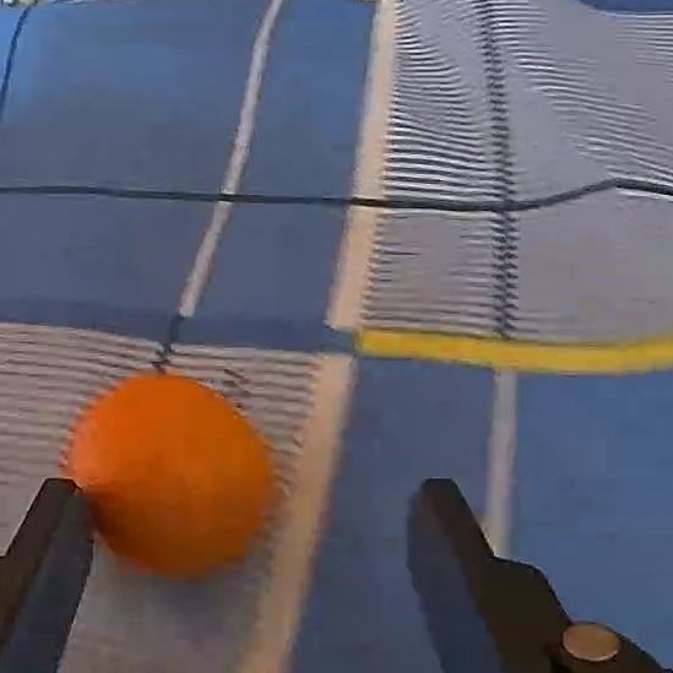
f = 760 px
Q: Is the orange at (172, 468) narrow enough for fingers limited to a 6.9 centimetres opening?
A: yes
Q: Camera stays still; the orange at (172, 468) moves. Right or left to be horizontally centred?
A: right
